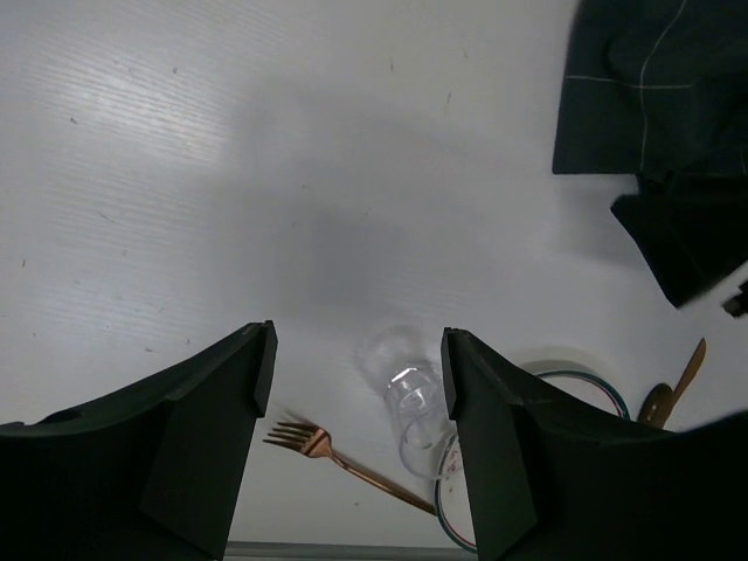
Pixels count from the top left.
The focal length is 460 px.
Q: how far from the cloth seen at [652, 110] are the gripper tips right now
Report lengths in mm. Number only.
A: 305
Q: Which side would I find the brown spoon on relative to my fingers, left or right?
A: right
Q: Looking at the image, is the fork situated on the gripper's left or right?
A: left
